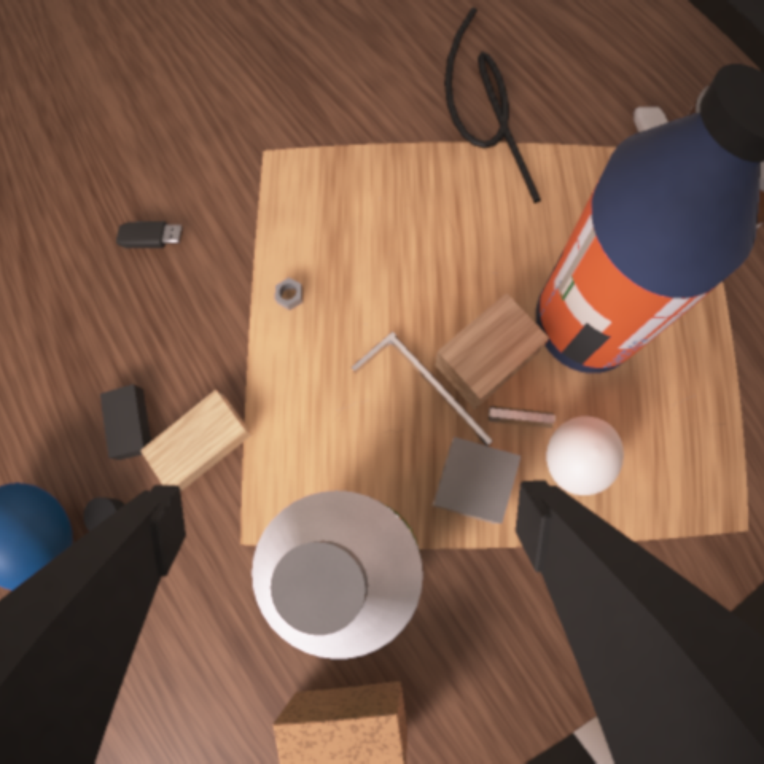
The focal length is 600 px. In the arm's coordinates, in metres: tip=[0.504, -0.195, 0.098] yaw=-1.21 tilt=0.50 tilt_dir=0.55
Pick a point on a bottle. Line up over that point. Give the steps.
Bottle: at (333, 576)
Going straight down, the gripper lands at: (378, 515)
Offset right in the picture ≈ -0.012 m
Offset up in the picture ≈ -0.019 m
Picture right, in the arm's axes = (cos(yaw), sin(yaw)) = (cos(-1.21), sin(-1.21)) = (0.353, -0.936)
Picture up, in the arm's axes = (-sin(yaw), cos(yaw)) = (0.936, 0.353)
Move = offset right × picture right + offset up × picture up = -0.012 × (0.353, -0.936) + (-0.019) × (0.936, 0.353) = (-0.022, 0.005) m
Goal = tip + move = (0.504, -0.195) + (-0.022, 0.005) = (0.482, -0.190) m
Length of the move = √((-0.022)² + 0.005²) = 0.023 m
Lined up already (within 0.02 m)? 0.023 ≥ 0.02, so no
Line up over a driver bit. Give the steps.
Driver bit: at (521, 416)
Going straight down, the gripper lands at: (378, 515)
Offset right in the picture ≈ 0.076 m
Offset up in the picture ≈ 0.054 m
Picture right, in the arm's axes = (cos(yaw), sin(yaw)) = (cos(-1.21), sin(-1.21)) = (0.353, -0.936)
Picture up, in the arm's axes = (-sin(yaw), cos(yaw)) = (0.936, 0.353)
Move = offset right × picture right + offset up × picture up = 0.076 × (0.353, -0.936) + 0.054 × (0.936, 0.353) = (0.077, -0.052) m
Goal = tip + move = (0.504, -0.195) + (0.077, -0.052) = (0.581, -0.247) m
Length of the move = √(0.077² + (-0.052)²) = 0.093 m
Lined up already (within 0.02 m)? 0.093 ≥ 0.02, so no
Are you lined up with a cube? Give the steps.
Cube: at (476, 481)
Going straight down, the gripper lands at: (378, 515)
Offset right in the picture ≈ 0.046 m
Offset up in the picture ≈ 0.016 m
Picture right, in the arm's axes = (cos(yaw), sin(yaw)) = (cos(-1.21), sin(-1.21)) = (0.353, -0.936)
Picture up, in the arm's axes = (-sin(yaw), cos(yaw)) = (0.936, 0.353)
Move = offset right × picture right + offset up × picture up = 0.046 × (0.353, -0.936) + 0.016 × (0.936, 0.353) = (0.031, -0.037) m
Goal = tip + move = (0.504, -0.195) + (0.031, -0.037) = (0.535, -0.232) m
Length of the move = √(0.031² + (-0.037)²) = 0.048 m
Lined up (within 0.02 m)? 0.048 ≥ 0.02, so no
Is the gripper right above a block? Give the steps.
Block: at (491, 350)
Going straight down, the gripper lands at: (378, 515)
Offset right in the picture ≈ 0.057 m
Offset up in the picture ≈ 0.085 m
Picture right, in the arm's axes = (cos(yaw), sin(yaw)) = (cos(-1.21), sin(-1.21)) = (0.353, -0.936)
Picture up, in the arm's axes = (-sin(yaw), cos(yaw)) = (0.936, 0.353)
Move = offset right × picture right + offset up × picture up = 0.057 × (0.353, -0.936) + 0.085 × (0.936, 0.353) = (0.100, -0.023) m
Goal = tip + move = (0.504, -0.195) + (0.100, -0.023) = (0.604, -0.218) m
Length of the move = √(0.100² + (-0.023)²) = 0.103 m
Lined up (within 0.02 m)? 0.103 ≥ 0.02, so no
